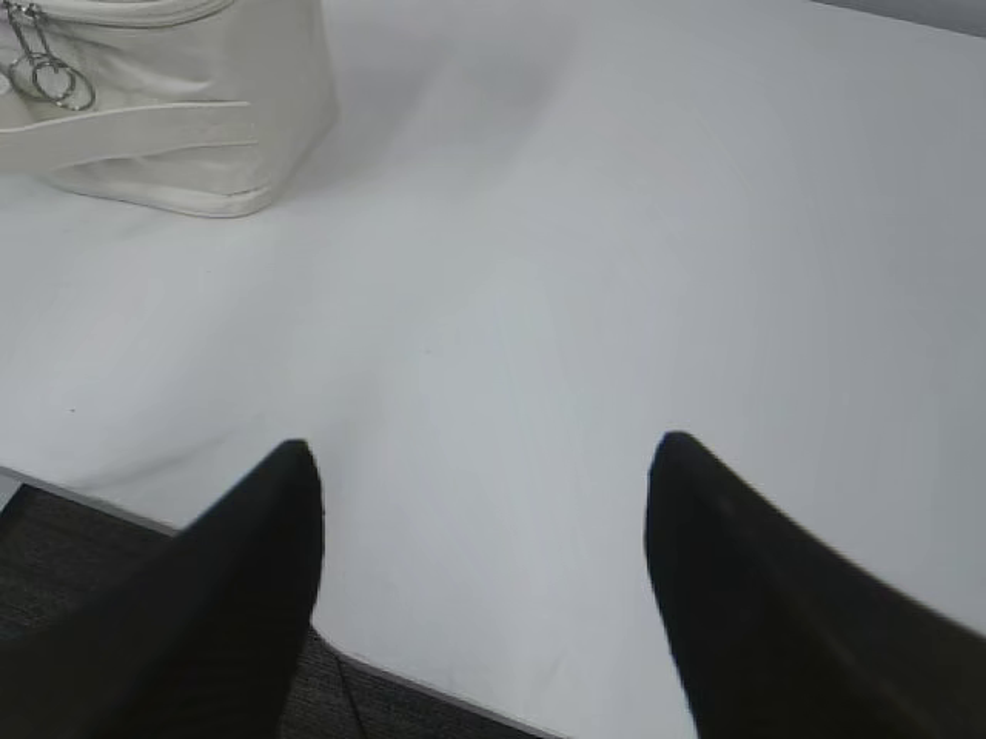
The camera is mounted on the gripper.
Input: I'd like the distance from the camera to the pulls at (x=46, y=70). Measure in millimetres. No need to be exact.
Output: I'd say 387mm.
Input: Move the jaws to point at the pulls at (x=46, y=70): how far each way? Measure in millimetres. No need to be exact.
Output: Jog 218mm left and 39mm up.
